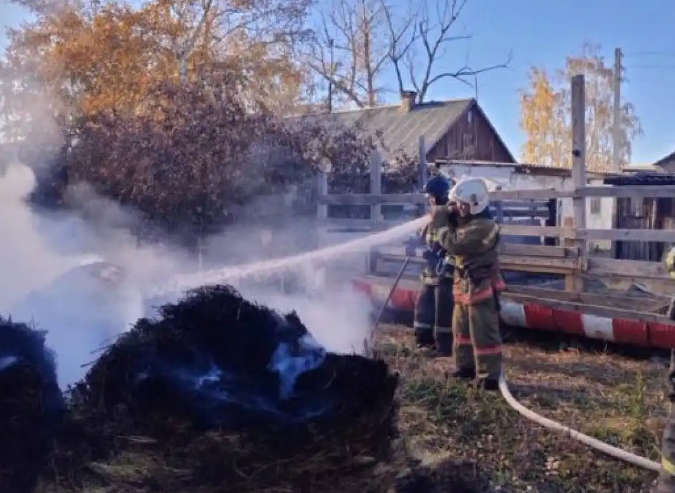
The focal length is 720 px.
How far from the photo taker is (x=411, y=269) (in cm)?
924

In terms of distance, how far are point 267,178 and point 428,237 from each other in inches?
165

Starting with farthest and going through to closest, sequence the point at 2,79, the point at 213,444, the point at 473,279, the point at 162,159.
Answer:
1. the point at 2,79
2. the point at 162,159
3. the point at 473,279
4. the point at 213,444

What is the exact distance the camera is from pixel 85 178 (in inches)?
468

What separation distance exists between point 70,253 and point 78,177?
4.27 metres

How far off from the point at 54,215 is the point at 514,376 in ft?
23.7

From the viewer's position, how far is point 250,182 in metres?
10.2

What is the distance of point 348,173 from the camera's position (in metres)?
12.1

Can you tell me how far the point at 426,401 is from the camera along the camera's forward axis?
5.38 metres

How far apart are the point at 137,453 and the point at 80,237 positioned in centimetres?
662

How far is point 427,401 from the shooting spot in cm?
539

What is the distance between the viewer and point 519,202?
43.3 feet

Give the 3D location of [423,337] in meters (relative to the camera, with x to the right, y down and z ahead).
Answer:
(0.86, 0.91, 7.19)

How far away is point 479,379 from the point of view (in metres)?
5.69

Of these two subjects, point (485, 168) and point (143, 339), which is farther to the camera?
point (485, 168)

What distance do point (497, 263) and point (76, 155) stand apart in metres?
8.75

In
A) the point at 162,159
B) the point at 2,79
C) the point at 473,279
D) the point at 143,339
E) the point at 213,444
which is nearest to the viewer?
the point at 213,444

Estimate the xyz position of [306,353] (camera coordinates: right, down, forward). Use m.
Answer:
(-0.18, 0.63, 4.27)

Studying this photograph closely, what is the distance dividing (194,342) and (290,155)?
6560 millimetres

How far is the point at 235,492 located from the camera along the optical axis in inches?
132

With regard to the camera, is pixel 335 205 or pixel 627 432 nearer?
pixel 627 432

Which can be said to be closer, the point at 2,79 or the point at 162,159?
the point at 162,159

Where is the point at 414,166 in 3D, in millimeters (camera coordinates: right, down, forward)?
(1472, -1539, 13867)
